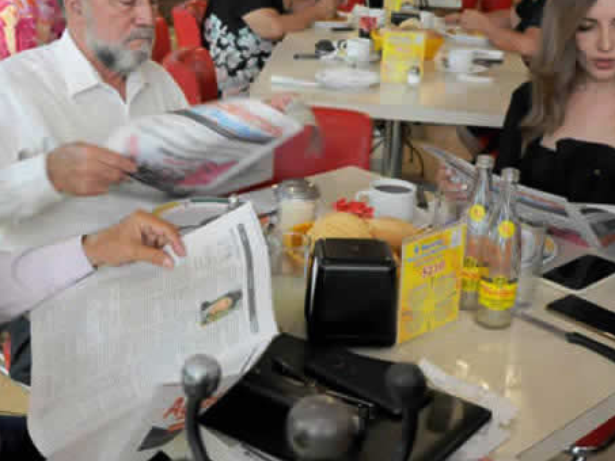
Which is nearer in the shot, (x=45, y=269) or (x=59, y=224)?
(x=45, y=269)

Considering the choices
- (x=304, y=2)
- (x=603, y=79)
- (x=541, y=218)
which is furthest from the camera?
(x=304, y=2)

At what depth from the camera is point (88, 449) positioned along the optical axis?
3.88ft

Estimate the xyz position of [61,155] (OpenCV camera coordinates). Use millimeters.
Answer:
(-483, -149, 1666)

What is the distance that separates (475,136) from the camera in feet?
12.3

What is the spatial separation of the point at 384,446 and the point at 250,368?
0.80ft

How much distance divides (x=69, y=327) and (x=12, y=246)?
2.29ft

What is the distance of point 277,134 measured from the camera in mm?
1559

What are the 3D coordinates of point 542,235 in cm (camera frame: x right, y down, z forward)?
(44, 1, 170)

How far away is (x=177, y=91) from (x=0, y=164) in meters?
0.65

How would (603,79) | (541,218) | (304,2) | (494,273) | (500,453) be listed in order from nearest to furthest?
(500,453) < (494,273) < (541,218) < (603,79) < (304,2)

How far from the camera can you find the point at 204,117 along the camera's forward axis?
1.51 meters

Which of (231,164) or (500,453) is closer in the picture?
(500,453)

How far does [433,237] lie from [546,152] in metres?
1.03

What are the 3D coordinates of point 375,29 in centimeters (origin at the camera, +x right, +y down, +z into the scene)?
(31, -92, 404)

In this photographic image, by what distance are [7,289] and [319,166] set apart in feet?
3.68

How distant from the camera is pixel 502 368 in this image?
1.42 m

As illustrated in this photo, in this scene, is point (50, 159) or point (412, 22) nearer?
point (50, 159)

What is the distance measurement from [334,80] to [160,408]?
7.79 ft

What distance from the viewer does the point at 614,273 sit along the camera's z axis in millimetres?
1787

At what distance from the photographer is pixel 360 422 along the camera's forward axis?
1096mm

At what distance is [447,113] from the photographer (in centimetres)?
307

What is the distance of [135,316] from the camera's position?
134 centimetres
